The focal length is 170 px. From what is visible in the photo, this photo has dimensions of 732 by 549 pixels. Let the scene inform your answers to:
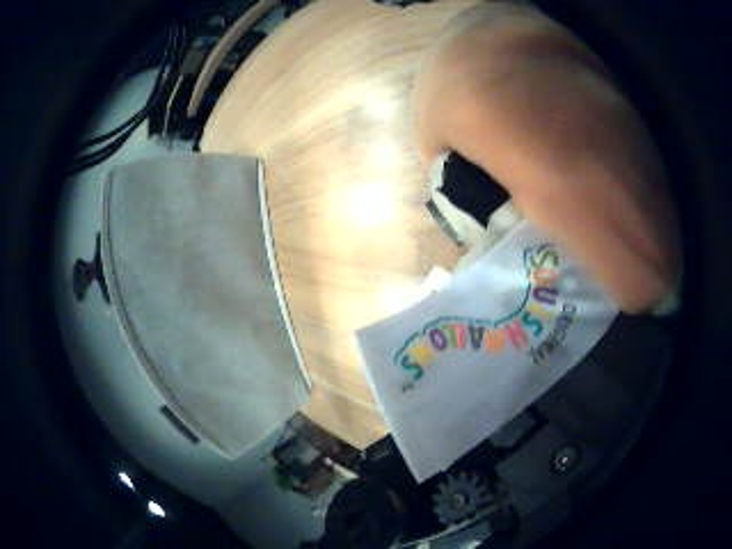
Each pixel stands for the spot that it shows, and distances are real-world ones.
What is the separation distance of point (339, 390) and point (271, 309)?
0.394 ft

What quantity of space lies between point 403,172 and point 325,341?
153mm

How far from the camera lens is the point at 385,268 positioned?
0.331 feet

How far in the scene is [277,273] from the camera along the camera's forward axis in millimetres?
166

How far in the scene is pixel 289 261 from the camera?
0.153 m

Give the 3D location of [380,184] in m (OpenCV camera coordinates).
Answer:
(0.009, -0.047, 0.088)

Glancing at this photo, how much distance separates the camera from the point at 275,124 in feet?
0.389

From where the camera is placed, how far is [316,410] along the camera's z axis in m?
0.252

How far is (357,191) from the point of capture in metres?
0.096

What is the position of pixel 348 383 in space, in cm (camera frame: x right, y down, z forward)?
(-1.5, 11.7, 16.0)

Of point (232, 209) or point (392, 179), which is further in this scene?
point (232, 209)

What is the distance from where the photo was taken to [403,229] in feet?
0.290

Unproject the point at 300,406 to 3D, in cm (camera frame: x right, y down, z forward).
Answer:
(-8.7, 19.0, 19.3)

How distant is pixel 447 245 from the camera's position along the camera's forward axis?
0.079m

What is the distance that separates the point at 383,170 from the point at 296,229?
0.281ft

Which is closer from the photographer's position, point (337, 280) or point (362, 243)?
point (362, 243)

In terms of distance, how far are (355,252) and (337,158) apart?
6.1 centimetres

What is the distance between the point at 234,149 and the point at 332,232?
22.5 cm

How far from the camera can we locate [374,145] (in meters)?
0.082

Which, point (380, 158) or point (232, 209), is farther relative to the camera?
point (232, 209)

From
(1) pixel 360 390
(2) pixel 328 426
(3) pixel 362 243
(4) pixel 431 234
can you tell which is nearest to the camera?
(4) pixel 431 234

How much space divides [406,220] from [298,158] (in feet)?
0.321

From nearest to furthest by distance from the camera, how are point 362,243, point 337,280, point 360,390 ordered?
point 362,243, point 337,280, point 360,390
